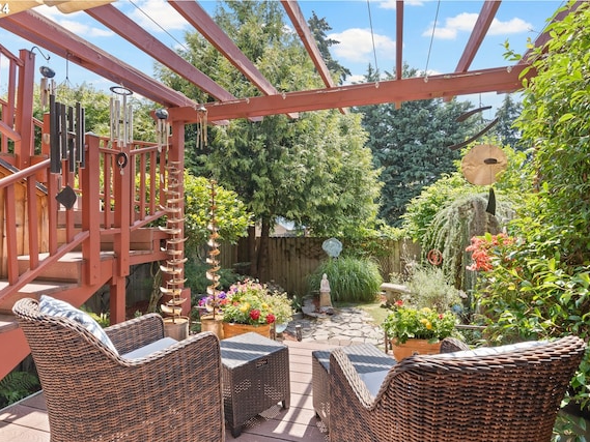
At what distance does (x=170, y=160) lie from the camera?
4287 millimetres

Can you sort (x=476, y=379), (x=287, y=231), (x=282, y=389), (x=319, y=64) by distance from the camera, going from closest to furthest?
(x=476, y=379), (x=282, y=389), (x=319, y=64), (x=287, y=231)

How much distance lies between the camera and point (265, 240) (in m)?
8.32

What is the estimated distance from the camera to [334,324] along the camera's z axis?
6.02m

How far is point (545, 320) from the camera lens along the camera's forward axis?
1681mm

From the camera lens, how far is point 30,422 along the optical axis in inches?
87.1

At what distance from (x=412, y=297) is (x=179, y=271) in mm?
3226

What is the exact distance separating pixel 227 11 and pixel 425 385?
8.76m

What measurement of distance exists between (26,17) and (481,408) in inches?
126

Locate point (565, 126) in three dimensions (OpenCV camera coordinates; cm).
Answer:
(119, -41, 172)

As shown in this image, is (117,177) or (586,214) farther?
(117,177)

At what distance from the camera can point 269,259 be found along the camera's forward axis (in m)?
8.52

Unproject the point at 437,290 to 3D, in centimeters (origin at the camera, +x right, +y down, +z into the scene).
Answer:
(183, 90, 507)

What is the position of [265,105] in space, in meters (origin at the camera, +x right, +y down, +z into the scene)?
(-0.30, -1.20, 4.07)

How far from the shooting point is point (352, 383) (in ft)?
5.02

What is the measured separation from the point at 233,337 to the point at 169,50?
2.40 m

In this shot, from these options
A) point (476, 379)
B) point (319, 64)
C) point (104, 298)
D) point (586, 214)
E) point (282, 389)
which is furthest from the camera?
point (104, 298)

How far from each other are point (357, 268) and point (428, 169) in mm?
7375

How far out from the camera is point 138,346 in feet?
7.38

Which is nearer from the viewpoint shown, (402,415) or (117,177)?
(402,415)

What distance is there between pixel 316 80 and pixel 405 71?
794 cm

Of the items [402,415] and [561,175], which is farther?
[561,175]

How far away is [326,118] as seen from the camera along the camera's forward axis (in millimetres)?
8079
